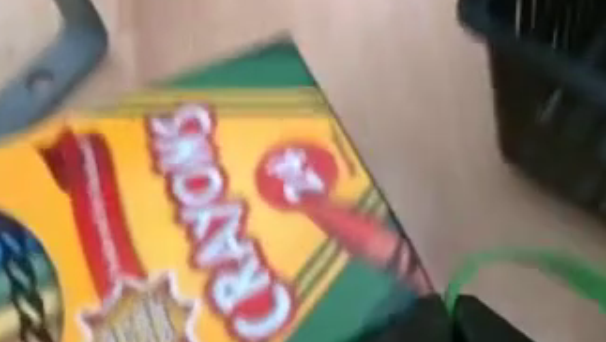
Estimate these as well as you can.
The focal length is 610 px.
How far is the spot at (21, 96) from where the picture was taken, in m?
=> 0.173 m
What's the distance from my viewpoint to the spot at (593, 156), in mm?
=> 120 mm
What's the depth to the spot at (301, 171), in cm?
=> 12.7 cm
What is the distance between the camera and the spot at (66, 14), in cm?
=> 18.0 cm
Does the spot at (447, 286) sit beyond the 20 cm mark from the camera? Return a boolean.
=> False
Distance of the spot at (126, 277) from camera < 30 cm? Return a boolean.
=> True
